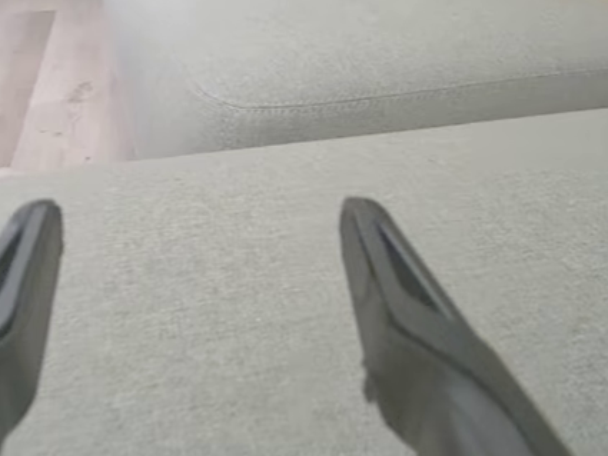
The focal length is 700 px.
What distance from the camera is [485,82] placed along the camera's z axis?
645mm

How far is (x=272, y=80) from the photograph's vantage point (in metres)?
0.614

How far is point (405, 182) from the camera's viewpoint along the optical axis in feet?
1.213

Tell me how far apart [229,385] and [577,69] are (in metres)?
0.550

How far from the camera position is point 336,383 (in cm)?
23.9

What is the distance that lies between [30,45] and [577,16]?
151.8 cm

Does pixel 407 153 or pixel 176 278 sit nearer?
pixel 176 278

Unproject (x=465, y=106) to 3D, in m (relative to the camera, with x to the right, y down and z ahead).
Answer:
(0.140, -0.108, 0.637)

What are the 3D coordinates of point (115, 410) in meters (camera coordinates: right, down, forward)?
(-0.061, 0.059, 0.225)

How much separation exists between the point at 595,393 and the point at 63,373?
0.174 m

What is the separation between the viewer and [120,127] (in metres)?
1.347

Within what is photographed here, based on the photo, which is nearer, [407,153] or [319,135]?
[407,153]

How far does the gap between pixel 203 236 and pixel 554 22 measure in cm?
54.4

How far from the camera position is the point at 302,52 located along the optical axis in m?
0.648

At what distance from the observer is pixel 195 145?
62.2 centimetres

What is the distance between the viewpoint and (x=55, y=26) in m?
1.978

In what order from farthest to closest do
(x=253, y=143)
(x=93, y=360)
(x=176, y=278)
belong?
(x=253, y=143)
(x=176, y=278)
(x=93, y=360)

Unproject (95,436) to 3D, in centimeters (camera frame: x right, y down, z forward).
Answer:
(-6.5, 6.5, 21.6)

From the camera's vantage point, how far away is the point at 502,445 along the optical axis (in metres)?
0.070

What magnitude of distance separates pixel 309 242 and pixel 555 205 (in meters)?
0.119

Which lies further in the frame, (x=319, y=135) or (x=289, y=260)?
(x=319, y=135)

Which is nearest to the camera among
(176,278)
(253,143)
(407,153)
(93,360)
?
(93,360)

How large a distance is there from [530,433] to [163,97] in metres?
0.654
